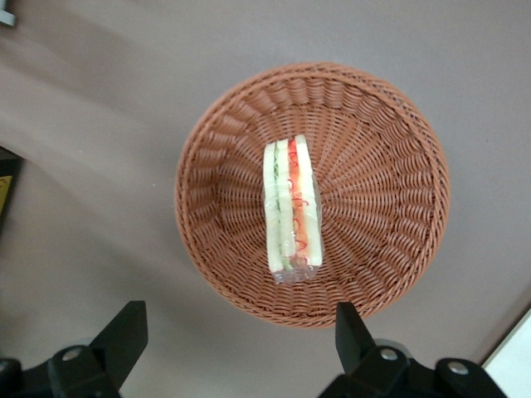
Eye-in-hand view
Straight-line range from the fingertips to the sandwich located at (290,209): 16 centimetres.
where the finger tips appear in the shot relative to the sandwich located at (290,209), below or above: Below.
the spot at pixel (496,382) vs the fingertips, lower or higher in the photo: Lower.
